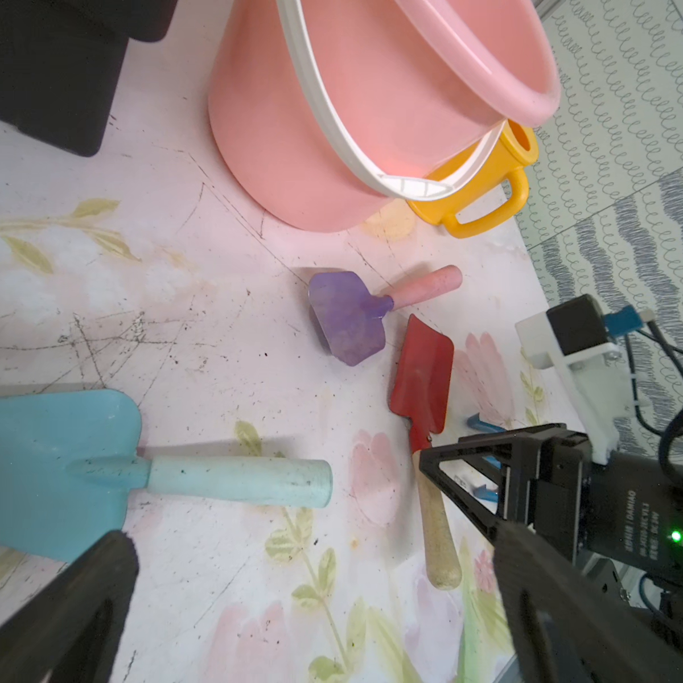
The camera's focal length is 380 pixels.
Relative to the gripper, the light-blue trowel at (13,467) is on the left.
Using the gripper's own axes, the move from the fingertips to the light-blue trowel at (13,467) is 13.2 cm to the left, 3.7 cm down and 6.2 cm forward.
